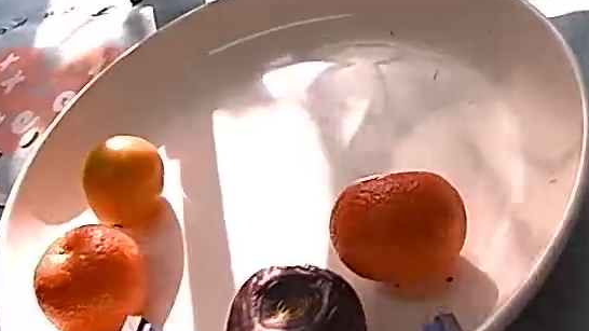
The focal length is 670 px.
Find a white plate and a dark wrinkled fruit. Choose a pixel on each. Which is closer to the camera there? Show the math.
White plate: pixel (295, 86), depth ≈ 32.6 cm
Dark wrinkled fruit: pixel (295, 325), depth ≈ 20.2 cm
Comparison: 20.2 < 32.6
Closer: dark wrinkled fruit
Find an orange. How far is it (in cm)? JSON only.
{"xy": [91, 276], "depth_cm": 23.4}
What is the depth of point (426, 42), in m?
0.306
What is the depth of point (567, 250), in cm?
21.9
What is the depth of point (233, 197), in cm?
29.0
